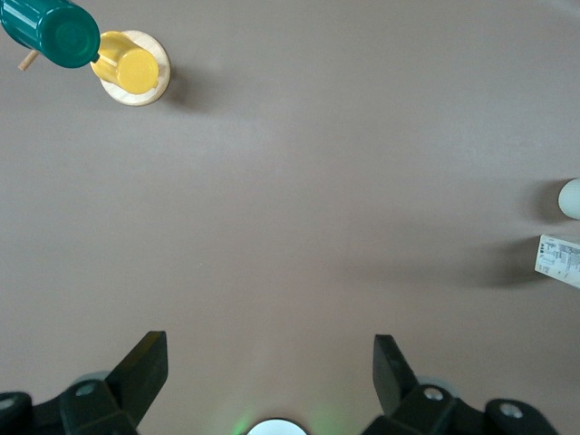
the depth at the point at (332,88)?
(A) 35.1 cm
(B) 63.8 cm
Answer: (B) 63.8 cm
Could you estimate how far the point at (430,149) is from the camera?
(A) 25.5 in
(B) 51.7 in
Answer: (A) 25.5 in
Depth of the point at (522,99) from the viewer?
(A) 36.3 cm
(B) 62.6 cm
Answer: (B) 62.6 cm
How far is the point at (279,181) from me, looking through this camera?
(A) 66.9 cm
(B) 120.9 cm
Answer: (A) 66.9 cm
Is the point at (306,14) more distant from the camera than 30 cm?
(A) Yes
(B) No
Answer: (A) Yes
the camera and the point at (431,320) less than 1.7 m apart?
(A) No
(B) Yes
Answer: (B) Yes
